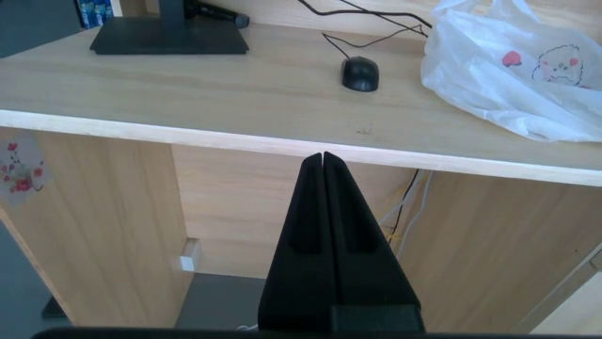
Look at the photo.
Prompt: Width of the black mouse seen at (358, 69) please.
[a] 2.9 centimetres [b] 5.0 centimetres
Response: [b]

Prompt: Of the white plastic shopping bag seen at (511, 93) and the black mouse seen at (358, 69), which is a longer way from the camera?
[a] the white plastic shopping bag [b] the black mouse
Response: [b]

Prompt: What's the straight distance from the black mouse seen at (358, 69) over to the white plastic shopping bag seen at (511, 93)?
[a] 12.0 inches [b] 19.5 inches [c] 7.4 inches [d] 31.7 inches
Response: [c]

